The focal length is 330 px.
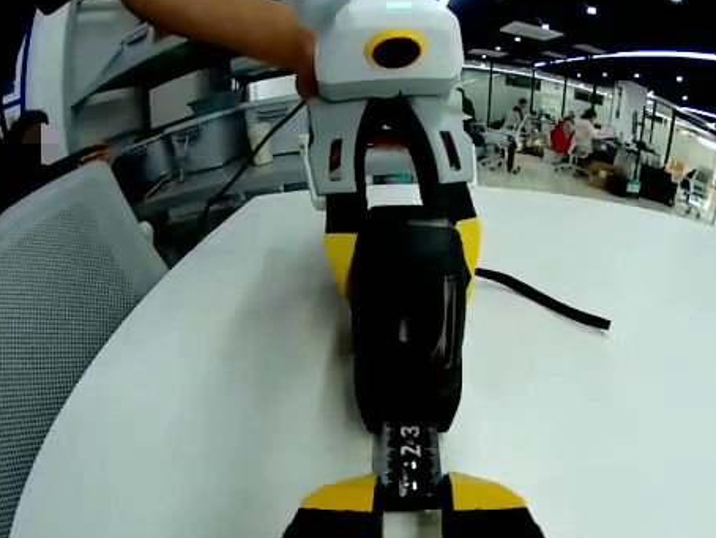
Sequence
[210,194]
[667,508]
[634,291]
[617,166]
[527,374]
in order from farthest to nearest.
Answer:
[617,166] > [210,194] > [634,291] > [527,374] > [667,508]

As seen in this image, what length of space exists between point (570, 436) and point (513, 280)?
0.133m

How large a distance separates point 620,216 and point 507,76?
19.226ft

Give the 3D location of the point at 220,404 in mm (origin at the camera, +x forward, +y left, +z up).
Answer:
(159, 77, -69)

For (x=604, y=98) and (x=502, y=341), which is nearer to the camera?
(x=502, y=341)

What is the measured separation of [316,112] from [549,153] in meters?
5.467

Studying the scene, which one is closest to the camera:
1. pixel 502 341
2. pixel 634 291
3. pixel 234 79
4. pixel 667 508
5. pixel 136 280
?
pixel 667 508

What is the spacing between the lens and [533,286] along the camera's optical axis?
0.763ft

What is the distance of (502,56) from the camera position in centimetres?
459.4

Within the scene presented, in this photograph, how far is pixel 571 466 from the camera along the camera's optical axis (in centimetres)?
10.4

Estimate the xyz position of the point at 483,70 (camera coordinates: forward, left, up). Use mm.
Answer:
(4783, -1942, 3548)

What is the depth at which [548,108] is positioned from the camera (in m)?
4.735

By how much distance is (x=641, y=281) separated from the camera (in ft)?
0.757

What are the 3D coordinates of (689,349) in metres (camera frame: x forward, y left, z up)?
(0.146, -0.237, -0.048)

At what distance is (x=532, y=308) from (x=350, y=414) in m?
0.145

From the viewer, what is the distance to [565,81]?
442.3cm

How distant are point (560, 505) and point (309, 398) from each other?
12.8cm

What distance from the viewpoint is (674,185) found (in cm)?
296.7

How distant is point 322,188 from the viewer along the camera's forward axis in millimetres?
177

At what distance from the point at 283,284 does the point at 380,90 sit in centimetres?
16.3

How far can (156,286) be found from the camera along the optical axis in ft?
0.952

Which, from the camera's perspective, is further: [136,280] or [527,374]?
[136,280]

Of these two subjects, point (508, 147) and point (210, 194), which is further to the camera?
point (508, 147)
